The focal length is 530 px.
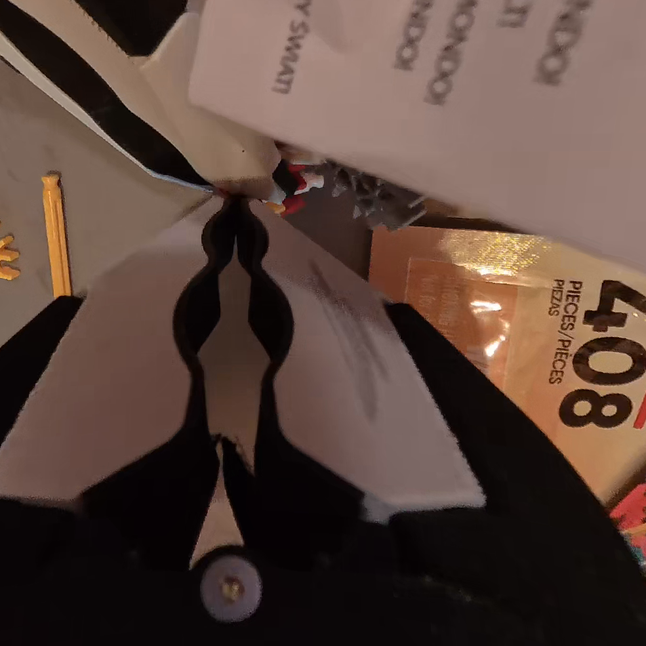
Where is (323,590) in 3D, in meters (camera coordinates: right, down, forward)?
(-0.001, 0.025, 0.056)

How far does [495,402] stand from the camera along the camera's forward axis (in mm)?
84

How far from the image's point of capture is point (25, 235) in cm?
18.1

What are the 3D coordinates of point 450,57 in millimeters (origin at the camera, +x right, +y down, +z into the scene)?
(9, -20, 39)

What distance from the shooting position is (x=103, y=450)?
68mm

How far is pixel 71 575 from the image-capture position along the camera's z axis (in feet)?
0.175

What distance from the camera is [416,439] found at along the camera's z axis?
0.077 metres

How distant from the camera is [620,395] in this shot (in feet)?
0.592

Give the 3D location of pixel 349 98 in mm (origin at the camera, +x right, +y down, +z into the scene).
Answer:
(2, -20, 45)

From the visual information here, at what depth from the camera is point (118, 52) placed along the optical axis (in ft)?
0.270

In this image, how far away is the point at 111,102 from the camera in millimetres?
125

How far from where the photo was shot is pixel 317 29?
44 mm
